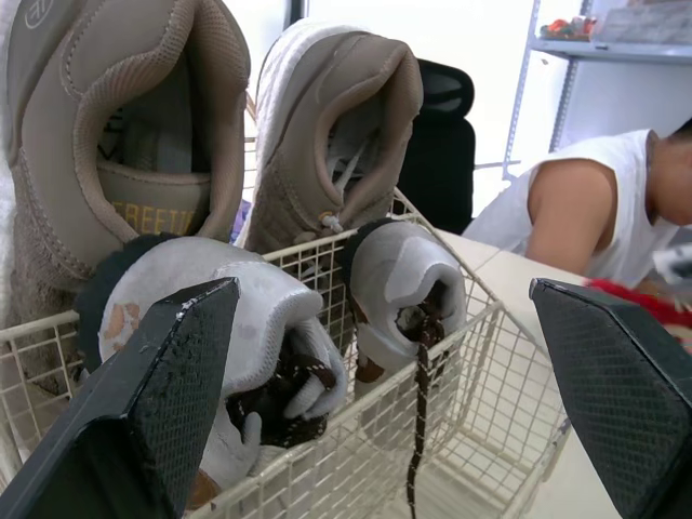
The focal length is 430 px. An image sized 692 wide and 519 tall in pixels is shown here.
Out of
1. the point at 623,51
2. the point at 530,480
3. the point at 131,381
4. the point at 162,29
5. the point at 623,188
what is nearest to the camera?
the point at 131,381

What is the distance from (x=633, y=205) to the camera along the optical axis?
0.792 metres

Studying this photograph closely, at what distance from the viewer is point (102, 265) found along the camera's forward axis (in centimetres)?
12.9

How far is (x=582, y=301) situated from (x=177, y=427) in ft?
0.252

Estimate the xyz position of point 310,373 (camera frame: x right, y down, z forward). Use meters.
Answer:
(-0.013, 0.039, 0.144)

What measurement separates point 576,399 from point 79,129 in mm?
148

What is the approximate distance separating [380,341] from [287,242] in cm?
7.3

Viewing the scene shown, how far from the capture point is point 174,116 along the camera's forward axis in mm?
173

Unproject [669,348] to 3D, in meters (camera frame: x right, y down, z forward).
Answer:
(0.050, 0.014, 0.065)

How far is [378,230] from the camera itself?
0.231m

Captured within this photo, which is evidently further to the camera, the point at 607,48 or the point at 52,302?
the point at 607,48

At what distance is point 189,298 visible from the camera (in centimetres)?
7.7

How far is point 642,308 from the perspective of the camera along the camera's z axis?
7.3cm

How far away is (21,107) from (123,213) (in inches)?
1.72

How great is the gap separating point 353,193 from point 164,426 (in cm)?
18.5

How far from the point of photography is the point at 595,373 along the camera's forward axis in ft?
0.251

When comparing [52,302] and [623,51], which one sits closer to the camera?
[52,302]

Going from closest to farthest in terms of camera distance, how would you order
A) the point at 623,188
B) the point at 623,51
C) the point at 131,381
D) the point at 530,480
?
the point at 131,381 < the point at 530,480 < the point at 623,188 < the point at 623,51

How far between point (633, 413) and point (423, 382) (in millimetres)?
137

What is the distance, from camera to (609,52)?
1263 mm

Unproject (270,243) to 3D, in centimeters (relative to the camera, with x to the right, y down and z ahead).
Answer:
(-4.3, -0.9, 23.4)

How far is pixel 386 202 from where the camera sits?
26.7cm

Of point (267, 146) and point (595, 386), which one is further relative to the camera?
point (267, 146)
